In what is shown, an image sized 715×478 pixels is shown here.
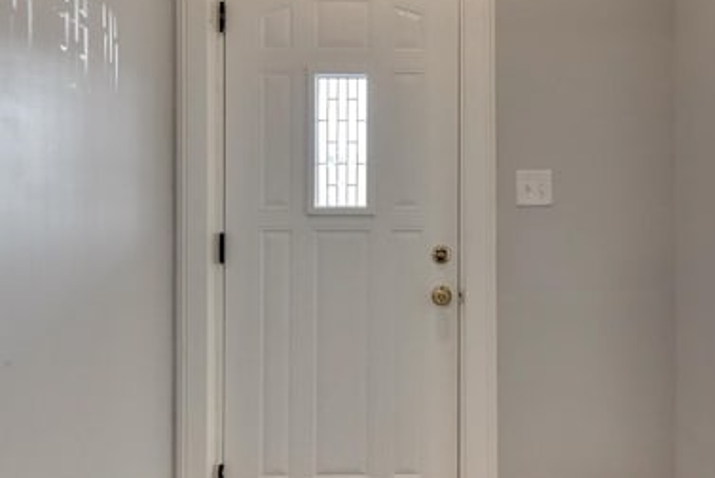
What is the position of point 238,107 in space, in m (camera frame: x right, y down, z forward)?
(-0.39, -0.44, 2.23)

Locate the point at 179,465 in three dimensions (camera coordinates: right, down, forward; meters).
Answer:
(-0.56, 0.73, 2.24)

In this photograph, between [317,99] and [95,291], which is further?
[317,99]

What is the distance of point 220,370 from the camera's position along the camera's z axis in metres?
2.27

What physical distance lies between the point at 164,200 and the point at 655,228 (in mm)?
1595

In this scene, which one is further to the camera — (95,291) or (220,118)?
(220,118)

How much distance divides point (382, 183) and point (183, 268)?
70 centimetres

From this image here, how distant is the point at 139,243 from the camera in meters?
1.99

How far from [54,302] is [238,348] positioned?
2.59 ft

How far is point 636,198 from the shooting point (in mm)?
2049

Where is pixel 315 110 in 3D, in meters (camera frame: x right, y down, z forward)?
(-0.13, -0.43, 2.19)

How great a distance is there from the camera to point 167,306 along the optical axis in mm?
2200

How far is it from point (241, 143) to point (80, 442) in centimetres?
101

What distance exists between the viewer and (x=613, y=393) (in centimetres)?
209

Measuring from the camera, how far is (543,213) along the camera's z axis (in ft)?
6.85

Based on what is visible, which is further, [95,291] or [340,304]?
[340,304]

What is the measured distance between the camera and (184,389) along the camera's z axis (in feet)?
7.29

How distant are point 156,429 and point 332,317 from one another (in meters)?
0.62

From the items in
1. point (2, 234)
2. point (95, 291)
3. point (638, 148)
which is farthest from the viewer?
point (638, 148)

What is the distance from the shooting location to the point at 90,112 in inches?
66.4

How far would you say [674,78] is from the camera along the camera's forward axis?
78.9 inches

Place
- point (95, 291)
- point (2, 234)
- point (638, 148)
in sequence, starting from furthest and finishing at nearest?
point (638, 148) > point (95, 291) > point (2, 234)

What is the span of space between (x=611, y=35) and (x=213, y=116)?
1.35 metres
